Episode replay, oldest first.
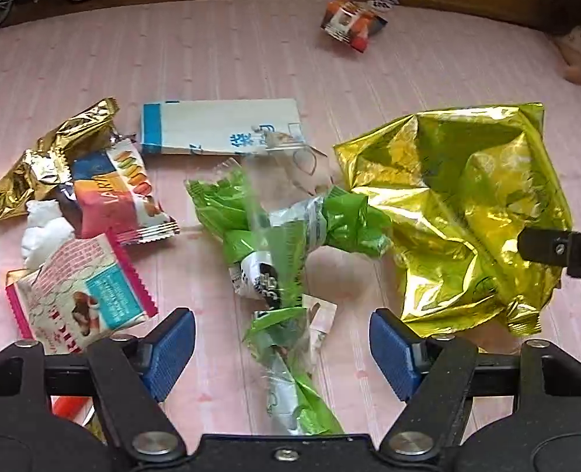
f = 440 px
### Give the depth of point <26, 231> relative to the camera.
22.8 cm

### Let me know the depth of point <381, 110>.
35.0 cm

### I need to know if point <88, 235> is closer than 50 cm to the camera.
yes

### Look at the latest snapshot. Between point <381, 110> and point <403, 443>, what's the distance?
32.5 cm

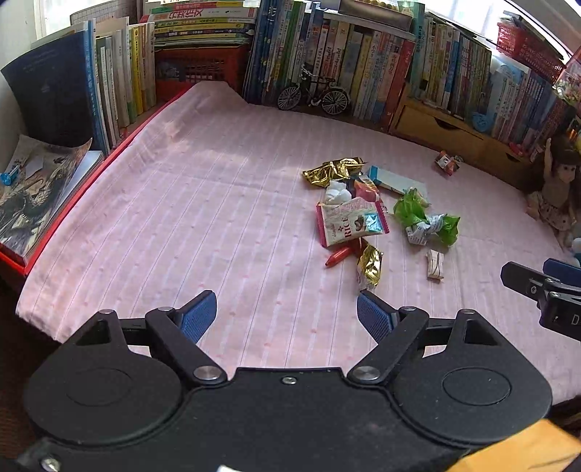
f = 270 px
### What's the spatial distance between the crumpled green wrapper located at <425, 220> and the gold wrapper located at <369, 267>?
13.7 cm

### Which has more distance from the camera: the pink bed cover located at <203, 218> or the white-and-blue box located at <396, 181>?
the white-and-blue box

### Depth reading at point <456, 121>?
53.9 cm

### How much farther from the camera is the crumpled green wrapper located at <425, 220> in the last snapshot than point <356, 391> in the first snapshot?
13.3 cm

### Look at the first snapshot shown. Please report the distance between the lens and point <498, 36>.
45.8 cm

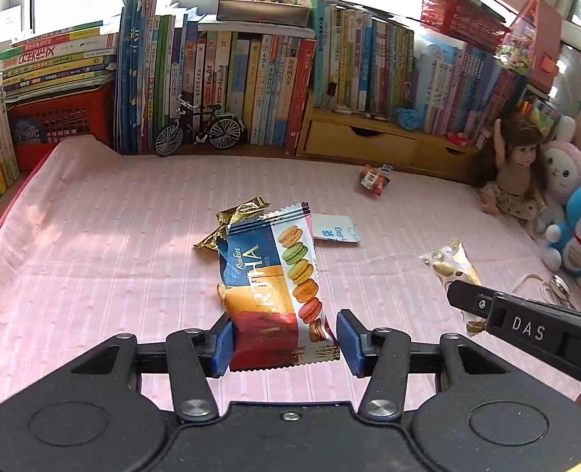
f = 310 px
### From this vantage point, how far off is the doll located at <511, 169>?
59.3 cm

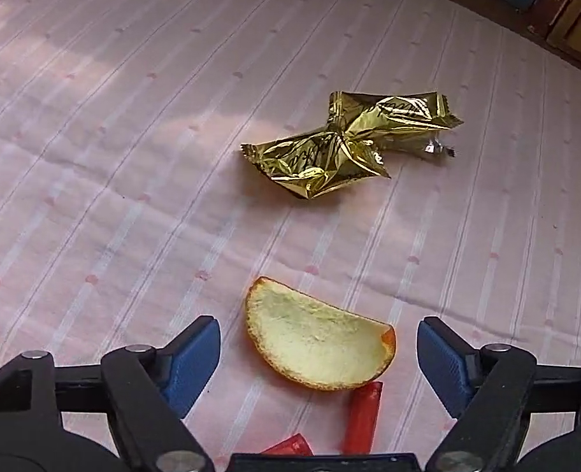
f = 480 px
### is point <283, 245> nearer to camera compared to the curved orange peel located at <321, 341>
no

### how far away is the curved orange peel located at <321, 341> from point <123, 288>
9.3 cm

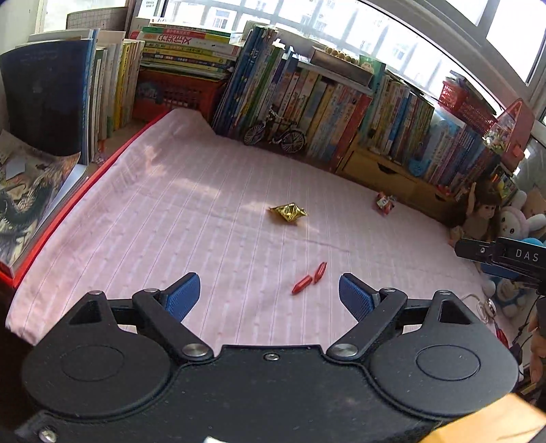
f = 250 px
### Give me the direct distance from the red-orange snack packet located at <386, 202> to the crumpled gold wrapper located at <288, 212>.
31.3 cm

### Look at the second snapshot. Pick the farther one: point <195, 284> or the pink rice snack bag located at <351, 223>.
the pink rice snack bag located at <351, 223>

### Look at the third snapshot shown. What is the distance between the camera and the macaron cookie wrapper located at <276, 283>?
15.0 cm

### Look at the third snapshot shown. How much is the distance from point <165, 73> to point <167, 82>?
1.7 cm

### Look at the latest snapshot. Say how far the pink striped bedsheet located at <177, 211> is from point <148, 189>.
7.6 cm

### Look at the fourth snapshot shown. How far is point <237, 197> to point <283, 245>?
3.4 cm

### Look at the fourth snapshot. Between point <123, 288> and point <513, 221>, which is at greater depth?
point <513, 221>

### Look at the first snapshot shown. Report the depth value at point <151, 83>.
33.5 cm

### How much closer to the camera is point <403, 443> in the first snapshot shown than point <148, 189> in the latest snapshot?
35.4 cm

